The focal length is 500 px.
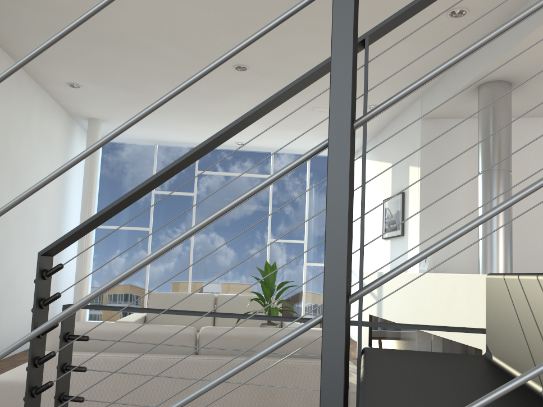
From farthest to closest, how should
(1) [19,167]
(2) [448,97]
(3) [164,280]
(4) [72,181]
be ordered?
(3) [164,280] > (4) [72,181] > (1) [19,167] > (2) [448,97]

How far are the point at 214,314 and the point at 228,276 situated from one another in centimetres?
540

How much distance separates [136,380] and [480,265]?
2458mm

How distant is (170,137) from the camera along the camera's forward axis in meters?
6.20

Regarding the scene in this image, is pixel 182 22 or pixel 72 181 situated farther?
pixel 72 181

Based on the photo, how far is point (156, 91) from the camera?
4595 millimetres

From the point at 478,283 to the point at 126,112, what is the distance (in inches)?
157

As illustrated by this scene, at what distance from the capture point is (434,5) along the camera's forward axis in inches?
117

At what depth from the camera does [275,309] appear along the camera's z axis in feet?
10.9

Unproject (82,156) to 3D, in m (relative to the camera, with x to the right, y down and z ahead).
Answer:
(-0.08, -0.02, 0.22)

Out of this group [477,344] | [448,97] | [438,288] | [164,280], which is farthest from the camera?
[164,280]

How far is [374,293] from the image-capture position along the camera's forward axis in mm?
4400

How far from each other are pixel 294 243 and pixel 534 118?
333 cm

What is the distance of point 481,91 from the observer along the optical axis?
356 cm

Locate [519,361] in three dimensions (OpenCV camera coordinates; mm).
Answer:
(391, 248, 775)

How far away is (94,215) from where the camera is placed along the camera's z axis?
1.14 metres

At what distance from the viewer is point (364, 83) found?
1064 millimetres

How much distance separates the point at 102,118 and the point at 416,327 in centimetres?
508

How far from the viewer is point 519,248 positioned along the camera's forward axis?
162 inches

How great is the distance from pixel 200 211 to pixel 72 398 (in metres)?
5.50

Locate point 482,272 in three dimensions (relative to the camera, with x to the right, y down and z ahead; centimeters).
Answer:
(144, 47, 338)

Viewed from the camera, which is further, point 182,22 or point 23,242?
point 23,242

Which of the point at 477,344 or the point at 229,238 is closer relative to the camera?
the point at 477,344
